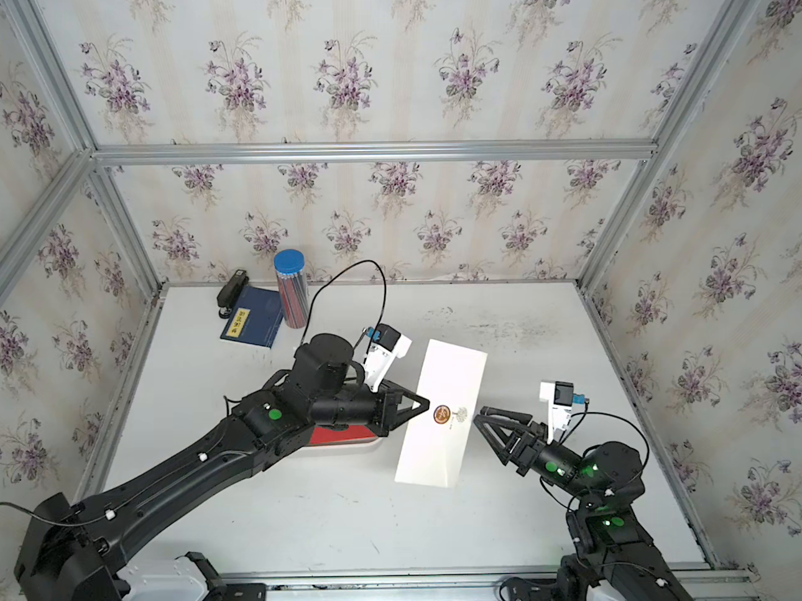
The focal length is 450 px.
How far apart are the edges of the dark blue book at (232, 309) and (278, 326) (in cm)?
13.0
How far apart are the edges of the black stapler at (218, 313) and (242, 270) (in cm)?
14.3
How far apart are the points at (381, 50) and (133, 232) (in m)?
0.708
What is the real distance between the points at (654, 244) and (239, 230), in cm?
97.6
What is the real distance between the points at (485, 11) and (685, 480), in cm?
98.9
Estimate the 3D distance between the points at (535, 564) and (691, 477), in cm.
39.4
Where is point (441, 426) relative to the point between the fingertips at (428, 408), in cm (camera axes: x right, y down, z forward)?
2.2, 3.0, 1.7
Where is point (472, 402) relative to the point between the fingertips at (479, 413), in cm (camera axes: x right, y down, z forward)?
-1.8, -2.3, -2.9
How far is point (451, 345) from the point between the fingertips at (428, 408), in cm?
10.1
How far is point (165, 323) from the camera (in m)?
1.153
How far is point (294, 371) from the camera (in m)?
0.557
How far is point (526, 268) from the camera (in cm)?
125.5
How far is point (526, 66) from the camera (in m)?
0.877
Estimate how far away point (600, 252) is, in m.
1.182
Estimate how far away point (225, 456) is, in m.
0.491
